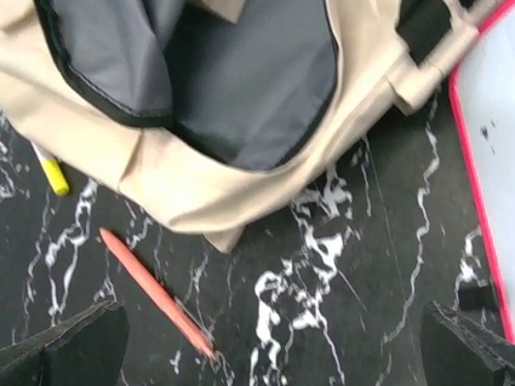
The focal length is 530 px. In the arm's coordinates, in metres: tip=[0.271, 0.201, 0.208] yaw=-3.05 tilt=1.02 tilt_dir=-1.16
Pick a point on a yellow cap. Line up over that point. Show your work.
Yellow cap: pixel (52, 171)
Spot straight below the gripper: (425, 299)
Error right in the picture ≈ -0.311 m
Error up in the picture ≈ 0.111 m
Picture right, in the arm's axes = (cos(yaw), sin(yaw)) = (cos(-3.05), sin(-3.05)) = (-0.996, -0.091)
Picture up, in the arm's axes = (-sin(yaw), cos(yaw)) = (0.091, -0.996)
Move = error right * picture right + error up * picture up = -0.311 * (-0.996, -0.091) + 0.111 * (0.091, -0.996) = (0.320, -0.082) m
Goal = tip + move = (0.271, 0.201) + (0.320, -0.082) = (0.591, 0.119) m
Length of the move = sqrt(0.320^2 + (-0.082)^2) = 0.330 m
Lined up already (within 0.02 m)? 0.330 >= 0.02, so no
